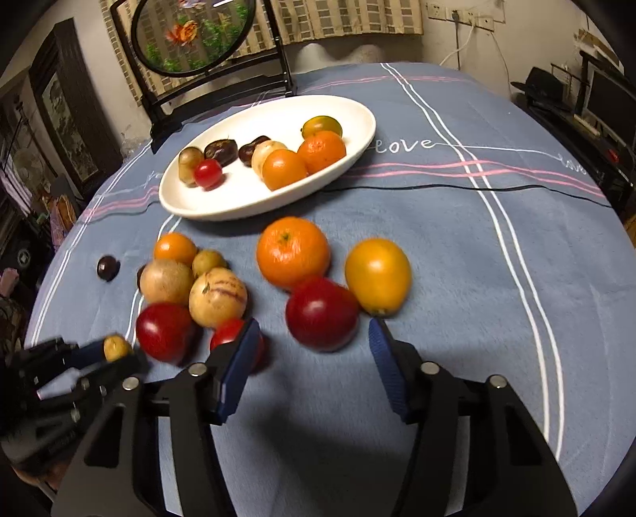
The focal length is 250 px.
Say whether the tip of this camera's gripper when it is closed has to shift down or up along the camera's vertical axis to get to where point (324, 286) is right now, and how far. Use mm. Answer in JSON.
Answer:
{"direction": "up", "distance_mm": 24}

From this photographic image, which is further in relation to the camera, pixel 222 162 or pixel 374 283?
pixel 222 162

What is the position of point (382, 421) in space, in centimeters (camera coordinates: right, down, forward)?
(3.3, 8.0, 9.9)

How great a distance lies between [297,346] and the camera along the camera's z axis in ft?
0.437

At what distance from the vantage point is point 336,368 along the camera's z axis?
0.397ft

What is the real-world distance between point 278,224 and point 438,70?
578mm

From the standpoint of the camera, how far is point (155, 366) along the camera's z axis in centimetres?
13.9

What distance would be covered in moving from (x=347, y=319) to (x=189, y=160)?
24.1 centimetres

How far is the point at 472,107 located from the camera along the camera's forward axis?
0.836ft

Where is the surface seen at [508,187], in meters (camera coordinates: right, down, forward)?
(0.172, -0.064, 0.159)

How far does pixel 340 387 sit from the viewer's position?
11.4 cm

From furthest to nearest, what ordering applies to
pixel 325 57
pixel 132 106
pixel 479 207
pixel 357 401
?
pixel 132 106, pixel 325 57, pixel 479 207, pixel 357 401

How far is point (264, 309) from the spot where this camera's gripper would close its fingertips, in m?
0.041

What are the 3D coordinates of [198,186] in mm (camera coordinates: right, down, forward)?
(-135, -85, 252)

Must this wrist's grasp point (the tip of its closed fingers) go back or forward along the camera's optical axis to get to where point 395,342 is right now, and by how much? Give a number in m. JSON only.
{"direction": "back", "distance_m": 0.040}

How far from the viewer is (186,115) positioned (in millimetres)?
449

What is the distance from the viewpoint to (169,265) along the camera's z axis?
0.148 m

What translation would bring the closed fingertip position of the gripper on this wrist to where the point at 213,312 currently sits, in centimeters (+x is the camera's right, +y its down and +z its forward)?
(-6.0, -0.6, 0.1)

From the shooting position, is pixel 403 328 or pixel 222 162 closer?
pixel 403 328

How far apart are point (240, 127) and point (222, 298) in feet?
0.952

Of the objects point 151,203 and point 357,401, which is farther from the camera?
point 151,203

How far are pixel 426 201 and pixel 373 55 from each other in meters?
1.043

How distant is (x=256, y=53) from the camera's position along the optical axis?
27.99 inches

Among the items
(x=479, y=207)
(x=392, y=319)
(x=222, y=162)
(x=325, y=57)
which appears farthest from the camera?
(x=325, y=57)

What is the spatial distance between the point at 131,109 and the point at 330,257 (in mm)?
1648

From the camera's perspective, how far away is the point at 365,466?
0.086m

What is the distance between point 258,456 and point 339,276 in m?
0.120
